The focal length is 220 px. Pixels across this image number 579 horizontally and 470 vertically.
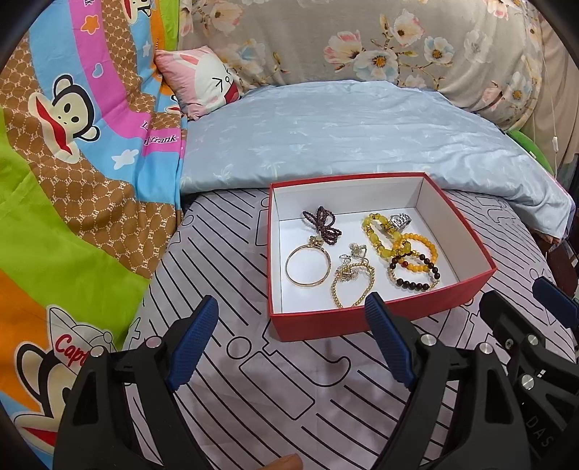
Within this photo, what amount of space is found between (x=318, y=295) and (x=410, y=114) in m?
0.690

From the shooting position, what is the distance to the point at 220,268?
0.272 m

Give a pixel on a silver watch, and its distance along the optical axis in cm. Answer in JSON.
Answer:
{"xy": [400, 221], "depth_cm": 27.9}

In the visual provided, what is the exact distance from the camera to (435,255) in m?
0.242

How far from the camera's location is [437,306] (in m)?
0.176

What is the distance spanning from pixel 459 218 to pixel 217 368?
0.317 metres

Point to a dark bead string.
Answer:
[322,222]

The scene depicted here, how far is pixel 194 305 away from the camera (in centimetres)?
23.5

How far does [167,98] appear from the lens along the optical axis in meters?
0.579

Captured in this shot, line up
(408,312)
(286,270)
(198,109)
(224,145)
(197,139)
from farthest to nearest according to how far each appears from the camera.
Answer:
(198,109) > (197,139) > (224,145) > (286,270) > (408,312)

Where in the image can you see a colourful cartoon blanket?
(72,163)

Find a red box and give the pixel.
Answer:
[362, 320]

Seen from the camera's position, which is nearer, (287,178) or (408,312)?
(408,312)

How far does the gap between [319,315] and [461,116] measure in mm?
1052

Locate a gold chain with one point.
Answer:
[353,280]

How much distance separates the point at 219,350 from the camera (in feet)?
0.645

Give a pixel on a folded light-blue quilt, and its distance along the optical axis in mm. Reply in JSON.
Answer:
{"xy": [344, 134], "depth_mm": 449}

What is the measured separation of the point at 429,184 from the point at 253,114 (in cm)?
56.2

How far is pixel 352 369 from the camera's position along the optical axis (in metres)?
0.174

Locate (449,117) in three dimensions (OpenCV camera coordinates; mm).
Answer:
(623, -458, 609)

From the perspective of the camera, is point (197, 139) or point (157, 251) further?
point (197, 139)

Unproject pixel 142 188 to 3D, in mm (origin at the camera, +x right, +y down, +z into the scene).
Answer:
(-284, -90, 355)

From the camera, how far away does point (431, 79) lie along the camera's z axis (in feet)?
2.387
